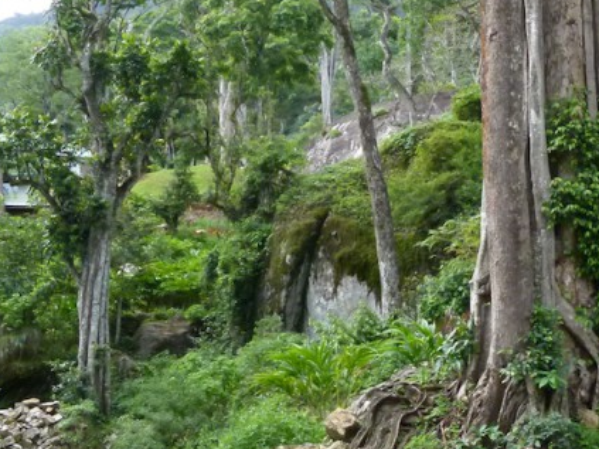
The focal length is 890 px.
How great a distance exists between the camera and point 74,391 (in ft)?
45.7

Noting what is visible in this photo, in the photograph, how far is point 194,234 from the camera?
24.7m

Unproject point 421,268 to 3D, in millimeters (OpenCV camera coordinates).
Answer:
(1931, 693, 13942)

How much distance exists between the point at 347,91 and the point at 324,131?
459 inches

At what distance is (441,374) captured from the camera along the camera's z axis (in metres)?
8.50

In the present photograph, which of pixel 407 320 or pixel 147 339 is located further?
pixel 147 339

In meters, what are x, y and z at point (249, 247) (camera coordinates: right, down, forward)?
(-0.91, 0.43, 16.99)

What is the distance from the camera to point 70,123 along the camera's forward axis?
1876 cm

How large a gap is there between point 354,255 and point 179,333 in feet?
15.2

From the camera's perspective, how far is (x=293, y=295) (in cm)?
1589

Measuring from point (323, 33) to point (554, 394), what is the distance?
75.6 ft

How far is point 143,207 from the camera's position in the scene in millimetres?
20386

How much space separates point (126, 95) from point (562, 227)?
870 cm

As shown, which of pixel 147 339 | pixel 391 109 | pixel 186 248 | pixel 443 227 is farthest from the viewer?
pixel 391 109

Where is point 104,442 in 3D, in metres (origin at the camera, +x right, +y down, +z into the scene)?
(-2.76, 3.11, 13.11)

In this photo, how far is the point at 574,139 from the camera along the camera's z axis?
7.85 m

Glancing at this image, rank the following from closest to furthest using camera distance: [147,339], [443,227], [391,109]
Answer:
[443,227]
[147,339]
[391,109]

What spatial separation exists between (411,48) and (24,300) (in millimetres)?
20889

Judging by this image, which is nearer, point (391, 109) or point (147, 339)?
point (147, 339)

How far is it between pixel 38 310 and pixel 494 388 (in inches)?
433

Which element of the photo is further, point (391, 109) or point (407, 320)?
point (391, 109)

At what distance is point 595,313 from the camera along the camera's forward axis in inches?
306

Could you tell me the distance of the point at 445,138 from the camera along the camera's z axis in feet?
51.0
